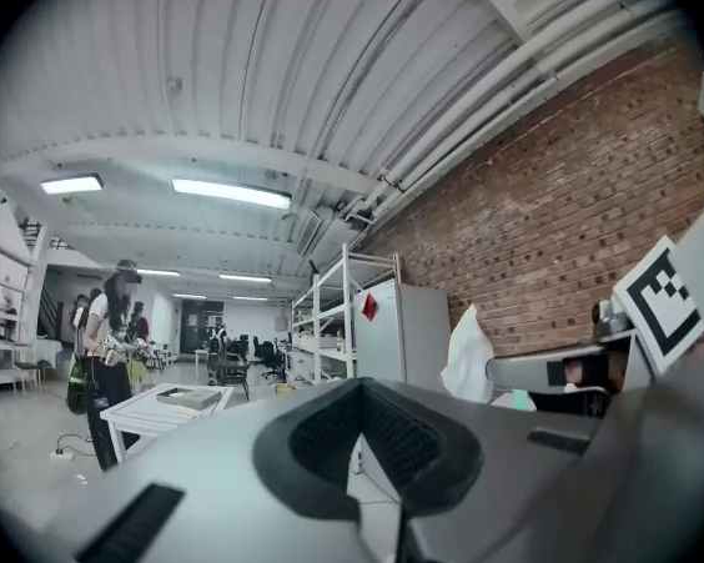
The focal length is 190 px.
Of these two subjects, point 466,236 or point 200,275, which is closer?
point 466,236

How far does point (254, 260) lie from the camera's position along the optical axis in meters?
3.82

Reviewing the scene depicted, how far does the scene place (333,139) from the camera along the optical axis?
5.103 feet

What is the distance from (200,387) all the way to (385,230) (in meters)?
2.39

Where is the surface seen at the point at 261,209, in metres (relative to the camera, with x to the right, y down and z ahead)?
(-1.259, -1.015, 2.415)

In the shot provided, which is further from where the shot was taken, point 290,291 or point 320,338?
point 290,291

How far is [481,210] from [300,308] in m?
3.75

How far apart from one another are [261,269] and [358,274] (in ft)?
10.12

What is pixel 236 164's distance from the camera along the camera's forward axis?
164.5 centimetres

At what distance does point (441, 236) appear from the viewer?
4.970 ft

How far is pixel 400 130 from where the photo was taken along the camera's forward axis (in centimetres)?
144.5

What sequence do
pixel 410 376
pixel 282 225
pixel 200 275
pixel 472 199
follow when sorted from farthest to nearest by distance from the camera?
pixel 200 275 > pixel 282 225 > pixel 472 199 > pixel 410 376

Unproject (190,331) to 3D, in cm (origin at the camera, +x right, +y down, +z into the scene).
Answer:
(-429.5, 128.0, 403.7)

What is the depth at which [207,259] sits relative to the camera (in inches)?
138.94

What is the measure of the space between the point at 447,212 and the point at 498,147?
667 mm

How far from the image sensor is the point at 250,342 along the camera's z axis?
4439 mm

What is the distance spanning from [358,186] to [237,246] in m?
2.55

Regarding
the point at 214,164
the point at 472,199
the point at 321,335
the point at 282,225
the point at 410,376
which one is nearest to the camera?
the point at 410,376

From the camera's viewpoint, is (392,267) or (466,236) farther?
(392,267)

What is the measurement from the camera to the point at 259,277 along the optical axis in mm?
4080

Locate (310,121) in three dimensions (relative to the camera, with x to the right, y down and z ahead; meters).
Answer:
(-0.372, -1.402, 1.362)

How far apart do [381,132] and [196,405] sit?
240.7 centimetres

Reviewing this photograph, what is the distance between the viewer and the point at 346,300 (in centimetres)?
152.3
